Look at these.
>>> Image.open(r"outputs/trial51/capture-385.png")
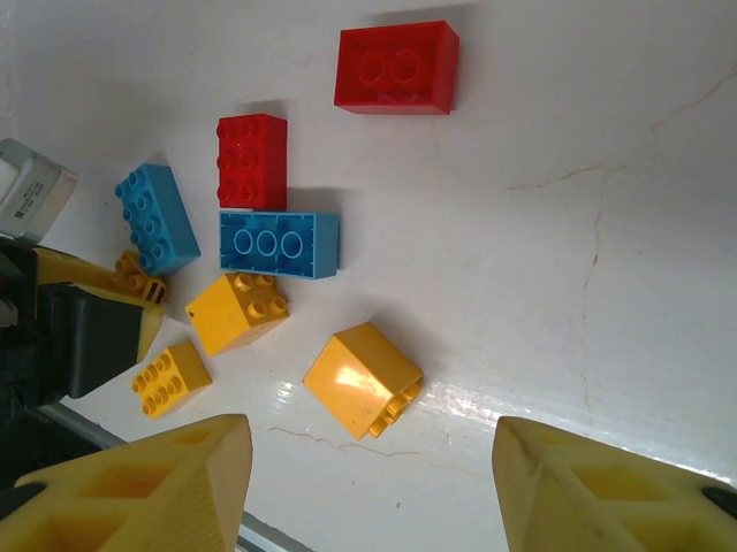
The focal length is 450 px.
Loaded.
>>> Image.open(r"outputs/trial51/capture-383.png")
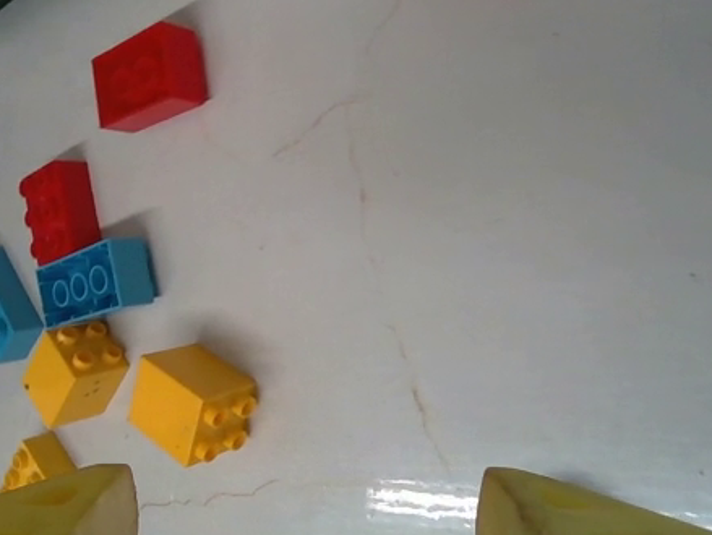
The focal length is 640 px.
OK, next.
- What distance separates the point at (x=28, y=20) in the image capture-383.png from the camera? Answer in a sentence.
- It's 33.5 cm away.
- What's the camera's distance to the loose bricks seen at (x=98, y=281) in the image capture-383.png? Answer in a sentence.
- The depth is 28.6 cm.
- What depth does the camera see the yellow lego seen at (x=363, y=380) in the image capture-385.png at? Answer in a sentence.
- It's about 19.5 cm away.
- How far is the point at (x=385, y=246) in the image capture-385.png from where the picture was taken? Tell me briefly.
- Approximately 21.9 cm.
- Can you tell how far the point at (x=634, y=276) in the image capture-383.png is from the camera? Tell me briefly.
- Depth: 18.4 cm.
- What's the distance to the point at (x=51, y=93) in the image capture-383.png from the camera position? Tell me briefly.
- Close to 32.8 cm.
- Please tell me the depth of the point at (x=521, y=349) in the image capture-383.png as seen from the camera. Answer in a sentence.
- The point at (x=521, y=349) in the image capture-383.png sits about 20.2 cm away.
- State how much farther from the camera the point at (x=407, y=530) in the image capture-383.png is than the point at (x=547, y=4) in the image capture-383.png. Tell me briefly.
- By about 3.7 cm.
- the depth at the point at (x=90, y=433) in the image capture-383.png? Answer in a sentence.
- I'd say 32.9 cm.
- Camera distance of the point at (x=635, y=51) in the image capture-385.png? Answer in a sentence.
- It's roughly 16.2 cm from the lens.
